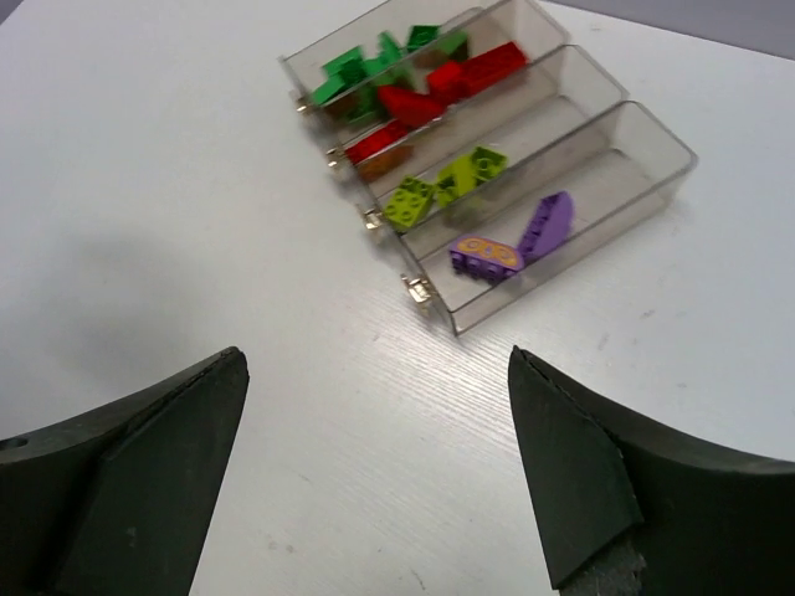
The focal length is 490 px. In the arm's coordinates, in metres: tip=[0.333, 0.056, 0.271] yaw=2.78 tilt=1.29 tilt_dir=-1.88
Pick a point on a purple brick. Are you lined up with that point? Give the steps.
Purple brick: pixel (487, 260)
Spot straight below the gripper: (445, 451)
Gap right in the picture ≈ 0.042 m
Gap up in the picture ≈ 0.147 m
Picture right, in the arm's axes = (cos(yaw), sin(yaw)) = (cos(2.78), sin(2.78)) = (-0.935, 0.354)
Picture up, in the arm's axes = (-sin(yaw), cos(yaw)) = (-0.354, -0.935)
Move = gap right × picture right + gap up × picture up = 0.042 × (-0.935, 0.354) + 0.147 × (-0.354, -0.935) = (-0.091, -0.123) m
Target = tip + move = (0.333, 0.056) + (-0.091, -0.123) = (0.242, -0.067) m
Length of the move = √((-0.091)² + (-0.123)²) = 0.153 m
Lined up (within 0.02 m)? 0.153 ≥ 0.02, so no
